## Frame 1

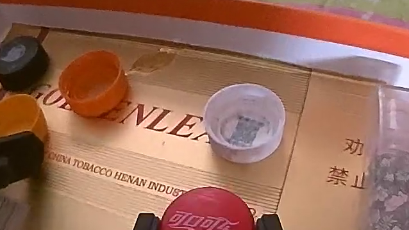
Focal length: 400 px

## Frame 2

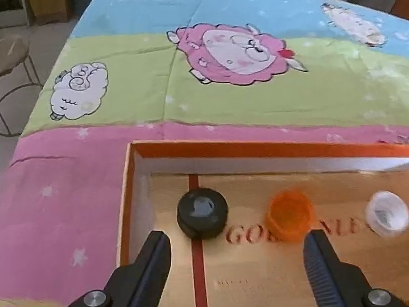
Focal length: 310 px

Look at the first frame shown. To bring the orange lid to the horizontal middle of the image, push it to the right.
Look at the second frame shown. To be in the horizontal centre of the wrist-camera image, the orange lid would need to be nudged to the left.
